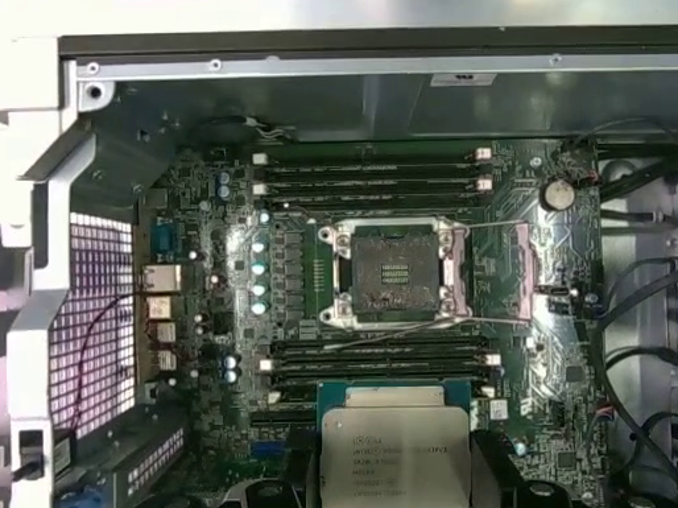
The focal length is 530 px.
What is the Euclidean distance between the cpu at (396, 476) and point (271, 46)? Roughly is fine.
approx. 166 mm

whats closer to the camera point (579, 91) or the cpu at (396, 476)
the cpu at (396, 476)

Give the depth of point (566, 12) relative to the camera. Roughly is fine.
approx. 380 mm

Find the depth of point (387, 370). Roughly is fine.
approx. 355 mm

